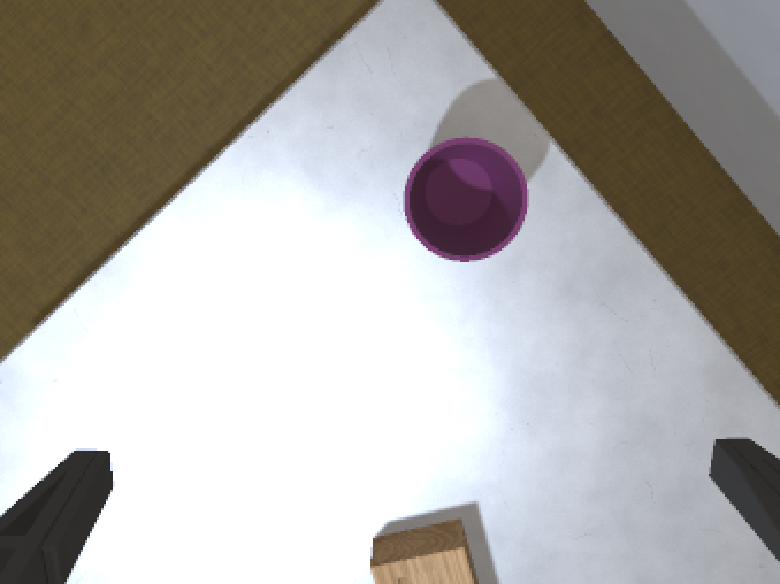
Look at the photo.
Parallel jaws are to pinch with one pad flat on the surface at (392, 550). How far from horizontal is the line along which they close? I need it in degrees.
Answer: 1 degree.
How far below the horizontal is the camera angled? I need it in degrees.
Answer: 79 degrees.
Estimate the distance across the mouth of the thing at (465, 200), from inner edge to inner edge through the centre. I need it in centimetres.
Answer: 5 centimeters.
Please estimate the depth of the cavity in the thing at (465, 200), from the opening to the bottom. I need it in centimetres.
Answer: 6 centimeters.
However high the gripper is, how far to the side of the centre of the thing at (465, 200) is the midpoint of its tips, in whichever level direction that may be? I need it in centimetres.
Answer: 4 centimeters.
